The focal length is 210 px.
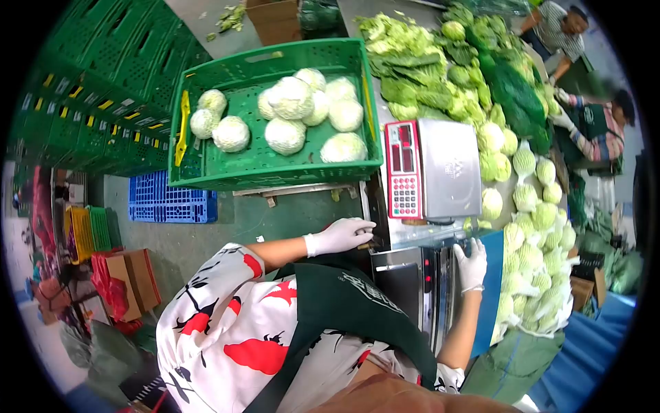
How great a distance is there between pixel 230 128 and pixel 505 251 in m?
1.079

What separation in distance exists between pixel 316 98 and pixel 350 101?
0.104 m

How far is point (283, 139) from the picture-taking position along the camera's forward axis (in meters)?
0.578

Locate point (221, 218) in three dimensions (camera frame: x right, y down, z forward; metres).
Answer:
(-0.785, 0.100, 1.455)

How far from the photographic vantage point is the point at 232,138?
595 millimetres

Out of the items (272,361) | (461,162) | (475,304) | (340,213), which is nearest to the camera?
(272,361)

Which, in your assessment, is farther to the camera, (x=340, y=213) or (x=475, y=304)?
(x=340, y=213)

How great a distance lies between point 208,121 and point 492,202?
98.7 cm

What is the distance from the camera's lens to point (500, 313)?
557 mm

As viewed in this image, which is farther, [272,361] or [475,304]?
[475,304]

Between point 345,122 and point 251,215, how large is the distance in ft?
3.441

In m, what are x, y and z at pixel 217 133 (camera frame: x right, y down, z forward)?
(-0.347, -0.230, 0.587)

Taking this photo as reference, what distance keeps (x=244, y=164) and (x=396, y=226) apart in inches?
22.06

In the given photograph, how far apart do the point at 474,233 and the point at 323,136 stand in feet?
2.202

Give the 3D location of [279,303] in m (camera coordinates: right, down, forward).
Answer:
(-0.055, 0.117, 0.229)

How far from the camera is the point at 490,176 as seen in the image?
58.6 cm

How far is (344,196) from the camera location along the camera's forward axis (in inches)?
56.52

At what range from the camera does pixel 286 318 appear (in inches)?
8.32

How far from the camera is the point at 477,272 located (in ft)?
1.278

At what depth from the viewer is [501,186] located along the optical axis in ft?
2.107

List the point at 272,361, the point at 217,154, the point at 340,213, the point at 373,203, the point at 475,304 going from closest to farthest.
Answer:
the point at 272,361 → the point at 475,304 → the point at 217,154 → the point at 373,203 → the point at 340,213

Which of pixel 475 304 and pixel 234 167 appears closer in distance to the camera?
pixel 475 304

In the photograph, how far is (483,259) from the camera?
41.6cm
